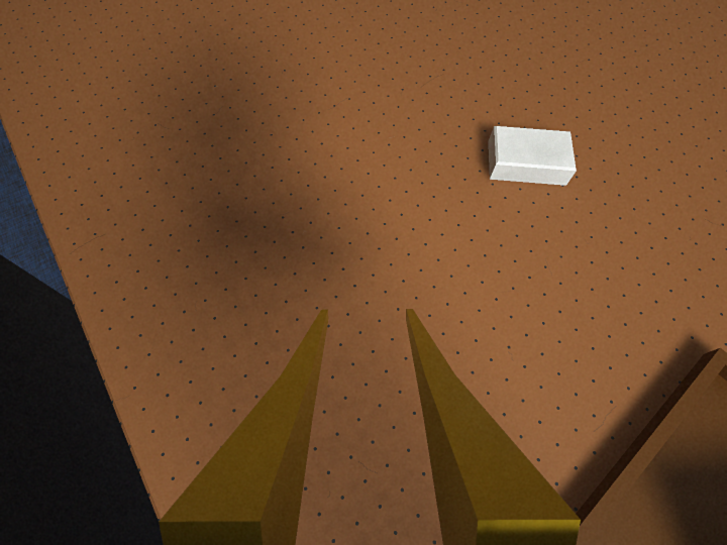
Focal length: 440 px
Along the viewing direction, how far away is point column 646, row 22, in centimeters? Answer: 36.4 centimeters.
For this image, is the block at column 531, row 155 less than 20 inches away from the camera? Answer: Yes.
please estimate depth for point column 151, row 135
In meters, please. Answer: 0.306 meters.
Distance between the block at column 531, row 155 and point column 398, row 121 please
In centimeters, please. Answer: 9.4 centimeters.
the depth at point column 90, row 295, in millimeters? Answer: 254 millimeters.
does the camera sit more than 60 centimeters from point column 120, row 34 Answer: No.
